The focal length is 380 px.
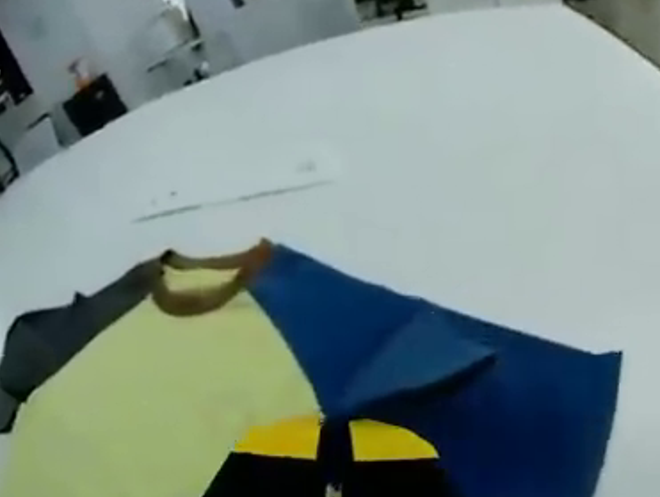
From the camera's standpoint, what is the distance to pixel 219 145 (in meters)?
0.554

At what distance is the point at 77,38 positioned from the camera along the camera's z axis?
6.364 ft

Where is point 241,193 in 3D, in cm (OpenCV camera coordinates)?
(-10.2, -6.3, 42.2)

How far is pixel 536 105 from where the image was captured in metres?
0.361

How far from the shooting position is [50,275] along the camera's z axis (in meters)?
0.470

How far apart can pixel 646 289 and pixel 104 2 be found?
10.285 feet

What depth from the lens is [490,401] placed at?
16.3 centimetres

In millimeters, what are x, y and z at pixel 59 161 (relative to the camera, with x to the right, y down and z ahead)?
(-1007, -322, 1119)

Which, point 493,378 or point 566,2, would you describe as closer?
point 493,378

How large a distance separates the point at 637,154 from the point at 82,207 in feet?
2.776

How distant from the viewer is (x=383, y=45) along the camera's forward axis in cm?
67.0

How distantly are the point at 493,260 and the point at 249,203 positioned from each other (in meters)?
0.259

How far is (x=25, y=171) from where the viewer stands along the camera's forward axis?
133.6 cm

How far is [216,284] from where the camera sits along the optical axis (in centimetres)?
31.3

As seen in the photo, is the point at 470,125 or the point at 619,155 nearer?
the point at 619,155

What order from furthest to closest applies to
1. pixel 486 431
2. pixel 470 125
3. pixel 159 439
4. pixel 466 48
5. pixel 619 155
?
pixel 466 48, pixel 470 125, pixel 619 155, pixel 159 439, pixel 486 431

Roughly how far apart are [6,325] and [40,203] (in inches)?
21.02

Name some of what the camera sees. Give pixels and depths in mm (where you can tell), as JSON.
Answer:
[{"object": "collar", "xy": [209, 278], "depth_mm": 321}, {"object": "blue sleeve", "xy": [466, 382]}]
